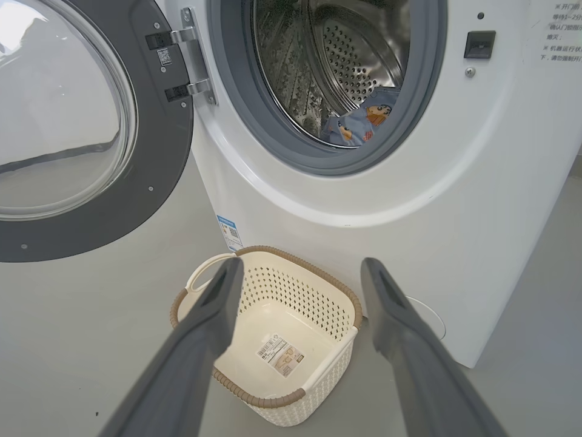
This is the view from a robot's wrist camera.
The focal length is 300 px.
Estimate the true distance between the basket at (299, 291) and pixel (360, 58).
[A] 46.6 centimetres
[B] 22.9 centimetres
[A]
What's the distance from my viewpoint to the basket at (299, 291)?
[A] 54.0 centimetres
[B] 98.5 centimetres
[A]
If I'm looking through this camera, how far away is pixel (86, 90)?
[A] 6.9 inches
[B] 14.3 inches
[B]
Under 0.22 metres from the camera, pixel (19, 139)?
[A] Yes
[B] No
[B]
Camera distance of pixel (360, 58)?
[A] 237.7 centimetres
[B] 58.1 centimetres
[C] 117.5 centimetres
[B]
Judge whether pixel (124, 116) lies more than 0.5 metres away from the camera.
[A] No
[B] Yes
[A]
